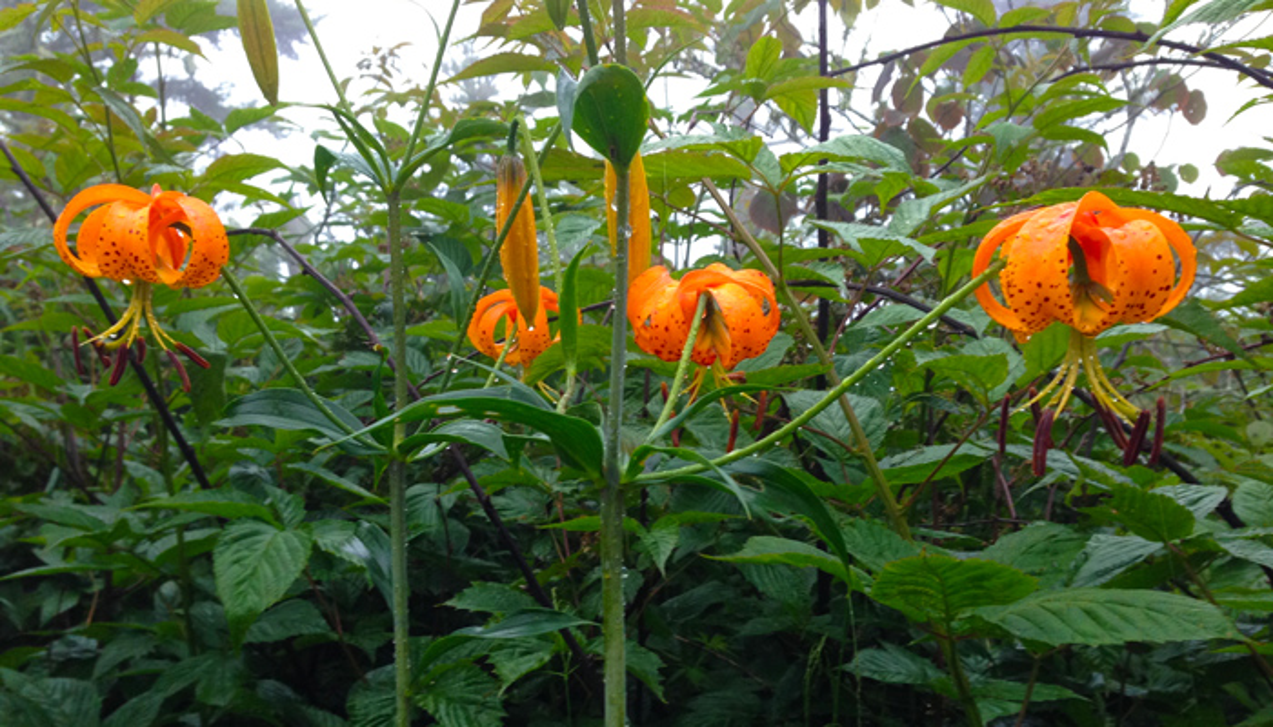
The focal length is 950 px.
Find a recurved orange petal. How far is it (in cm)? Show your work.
Location: (984, 262)
Endpoints: (995, 318), (1004, 220)
Size in the image = sqrt((1004 - 995)^2 + (318 - 220)^2) = 98 px
Physical size: about 3.7 cm
Depth = focal length * physical size / size in the image = 950 * 3.7 / 98 = 35.9 cm
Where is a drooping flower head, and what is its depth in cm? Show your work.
Location: (1086, 280)
Endpoints: (999, 320), (1188, 237)
Size in the image = sqrt((1188 - 999)^2 + (320 - 237)^2) = 206 px
Physical size: about 7.4 cm
Depth = focal length * physical size / size in the image = 950 * 7.4 / 206 = 34.1 cm
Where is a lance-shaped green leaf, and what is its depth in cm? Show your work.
Location: (513, 411)
Endpoints: (342, 440), (601, 438)
Size in the image = sqrt((601 - 342)^2 + (440 - 438)^2) = 259 px
Physical size: about 8.4 cm
Depth = focal length * physical size / size in the image = 950 * 8.4 / 259 = 30.8 cm
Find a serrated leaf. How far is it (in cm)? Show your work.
Location: (1110, 617)
Endpoints: (977, 615), (1228, 620)
Size in the image = sqrt((1228 - 977)^2 + (620 - 615)^2) = 251 px
Physical size: about 8.3 cm
Depth = focal length * physical size / size in the image = 950 * 8.3 / 251 = 31.4 cm
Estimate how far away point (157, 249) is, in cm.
48.3
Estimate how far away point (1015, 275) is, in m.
0.33
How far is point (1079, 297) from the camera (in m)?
0.35
